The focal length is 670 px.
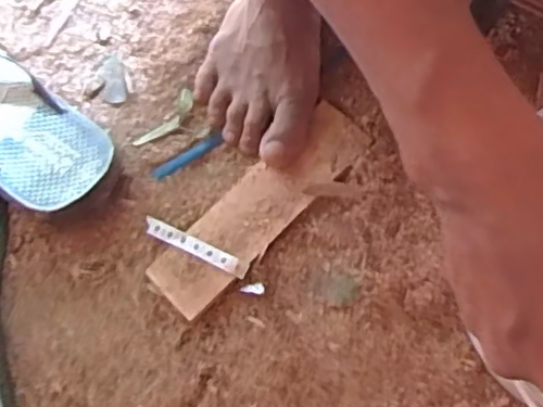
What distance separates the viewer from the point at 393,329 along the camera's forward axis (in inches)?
19.86

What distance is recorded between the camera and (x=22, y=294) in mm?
552

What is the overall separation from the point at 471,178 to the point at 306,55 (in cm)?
33.4

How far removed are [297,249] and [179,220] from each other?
0.318ft

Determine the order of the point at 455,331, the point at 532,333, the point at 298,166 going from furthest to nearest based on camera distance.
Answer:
1. the point at 298,166
2. the point at 455,331
3. the point at 532,333

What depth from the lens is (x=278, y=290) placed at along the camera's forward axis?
524 millimetres

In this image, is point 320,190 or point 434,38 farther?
point 320,190

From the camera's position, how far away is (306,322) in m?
0.514

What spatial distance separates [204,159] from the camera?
566 millimetres

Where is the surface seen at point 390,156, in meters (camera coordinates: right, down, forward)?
(0.096, -0.037, 0.531)

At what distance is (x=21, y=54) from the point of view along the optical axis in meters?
0.613

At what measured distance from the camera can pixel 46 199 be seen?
53.5 cm

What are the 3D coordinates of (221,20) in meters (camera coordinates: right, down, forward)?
(-0.044, -0.163, 0.588)

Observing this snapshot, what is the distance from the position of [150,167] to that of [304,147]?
4.94 inches

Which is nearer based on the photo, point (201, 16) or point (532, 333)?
point (532, 333)

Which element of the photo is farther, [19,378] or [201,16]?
[201,16]

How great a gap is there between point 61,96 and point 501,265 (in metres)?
0.452

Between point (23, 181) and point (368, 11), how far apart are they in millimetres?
387

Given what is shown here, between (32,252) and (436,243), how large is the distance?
1.004 feet

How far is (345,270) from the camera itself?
1.699ft

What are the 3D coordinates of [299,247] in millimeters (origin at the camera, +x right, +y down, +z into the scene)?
(23, 32, 530)

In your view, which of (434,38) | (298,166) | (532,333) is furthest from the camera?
(298,166)

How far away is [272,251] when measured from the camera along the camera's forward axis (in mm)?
529
